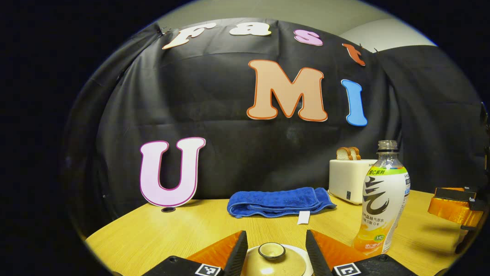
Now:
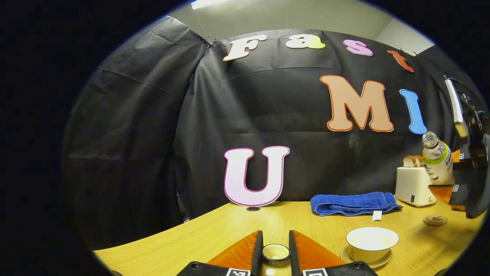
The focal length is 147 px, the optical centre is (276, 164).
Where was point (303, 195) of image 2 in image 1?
[224, 192]
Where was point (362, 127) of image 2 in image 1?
[289, 115]
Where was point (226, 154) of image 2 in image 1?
[141, 149]
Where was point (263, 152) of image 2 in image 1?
[178, 144]
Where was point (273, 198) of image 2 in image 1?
[187, 197]
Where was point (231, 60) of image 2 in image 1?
[169, 48]
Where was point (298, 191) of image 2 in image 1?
[219, 188]
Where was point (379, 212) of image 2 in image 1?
[307, 213]
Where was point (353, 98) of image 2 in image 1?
[283, 84]
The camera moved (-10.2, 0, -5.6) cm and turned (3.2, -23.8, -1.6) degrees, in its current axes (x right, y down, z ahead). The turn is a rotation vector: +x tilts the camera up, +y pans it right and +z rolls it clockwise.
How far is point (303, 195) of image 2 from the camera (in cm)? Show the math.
Match in image 1: (224, 192)
Lens distortion: too large to triangulate
Depth by eye ≈ 65.0 cm
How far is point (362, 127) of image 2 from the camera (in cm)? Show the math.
Match in image 1: (289, 115)
Lens distortion: too large to triangulate
Depth by eye ≈ 57.6 cm
